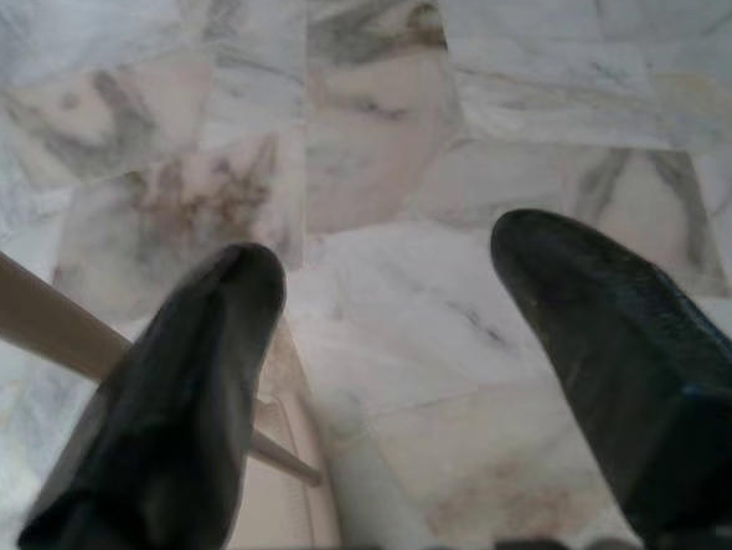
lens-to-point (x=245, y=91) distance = 103.1 centimeters
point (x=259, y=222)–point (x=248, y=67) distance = 40.4 centimeters
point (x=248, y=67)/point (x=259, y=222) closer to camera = point (x=259, y=222)
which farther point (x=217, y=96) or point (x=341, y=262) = point (x=217, y=96)
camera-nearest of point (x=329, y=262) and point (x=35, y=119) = point (x=329, y=262)
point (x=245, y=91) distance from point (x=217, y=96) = 5.6 centimeters
